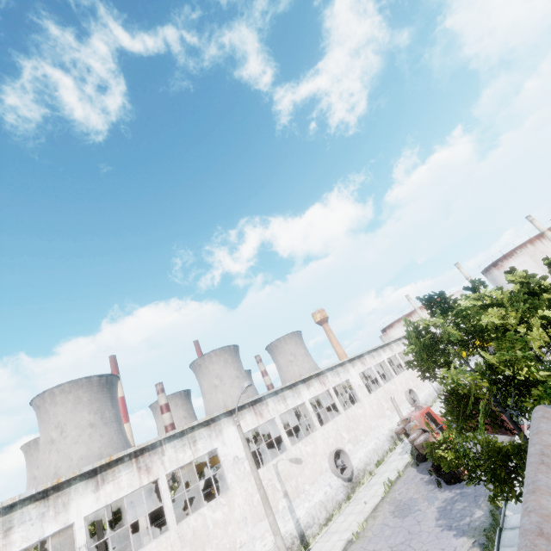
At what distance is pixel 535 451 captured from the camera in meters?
5.25

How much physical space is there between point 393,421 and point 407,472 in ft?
34.4

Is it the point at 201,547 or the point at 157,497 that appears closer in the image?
the point at 201,547

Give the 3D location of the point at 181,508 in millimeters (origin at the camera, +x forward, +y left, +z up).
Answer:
(28641, 9800, -24210)

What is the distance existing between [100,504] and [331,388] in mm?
21158

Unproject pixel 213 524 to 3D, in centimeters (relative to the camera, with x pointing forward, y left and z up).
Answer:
(1648, 368, -1491)

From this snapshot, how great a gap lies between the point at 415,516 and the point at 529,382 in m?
13.8

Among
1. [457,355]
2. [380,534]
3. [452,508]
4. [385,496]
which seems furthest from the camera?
[385,496]

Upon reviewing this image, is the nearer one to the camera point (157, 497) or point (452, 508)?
point (452, 508)

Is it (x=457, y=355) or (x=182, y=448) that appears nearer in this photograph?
(x=457, y=355)

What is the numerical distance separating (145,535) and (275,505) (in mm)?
8286

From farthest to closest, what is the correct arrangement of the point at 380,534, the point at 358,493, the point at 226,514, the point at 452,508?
the point at 358,493 > the point at 226,514 > the point at 380,534 > the point at 452,508

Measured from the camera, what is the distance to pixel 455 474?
1698 centimetres

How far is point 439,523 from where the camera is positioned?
14.3 metres

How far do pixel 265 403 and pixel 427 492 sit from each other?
1247 cm

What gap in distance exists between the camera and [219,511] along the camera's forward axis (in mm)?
17031

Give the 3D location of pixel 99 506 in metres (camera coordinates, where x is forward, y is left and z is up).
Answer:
(14.17, 9.06, -11.89)

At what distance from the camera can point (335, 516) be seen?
20.6 m

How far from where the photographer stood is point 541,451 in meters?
5.20

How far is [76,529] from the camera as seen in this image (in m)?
13.3

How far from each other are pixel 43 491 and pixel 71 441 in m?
89.1

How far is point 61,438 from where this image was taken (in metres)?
79.2

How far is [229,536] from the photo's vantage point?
16562 mm
